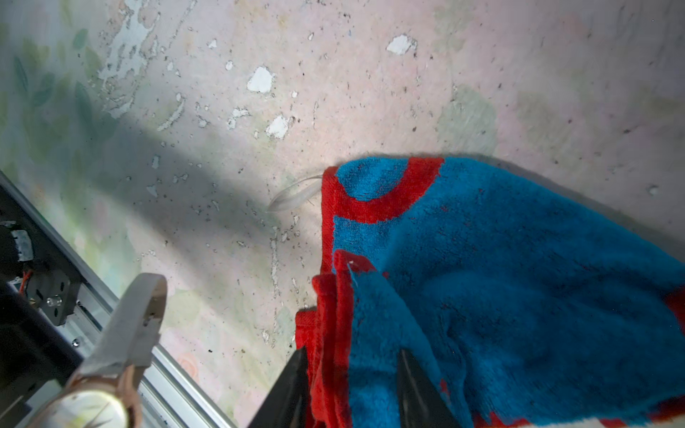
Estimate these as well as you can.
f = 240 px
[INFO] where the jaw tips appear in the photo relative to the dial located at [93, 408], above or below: Above.
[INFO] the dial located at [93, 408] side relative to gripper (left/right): Left.
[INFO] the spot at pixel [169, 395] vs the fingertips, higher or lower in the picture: Lower.
